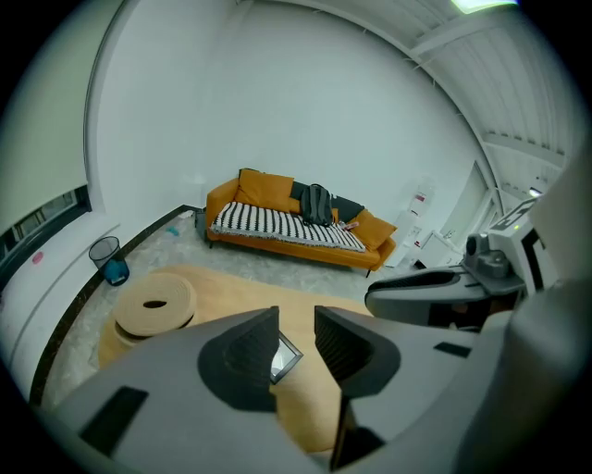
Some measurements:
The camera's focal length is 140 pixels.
> What distance separates the orange sofa from the camera?
1076 mm.
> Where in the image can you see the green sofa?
Green sofa not found.
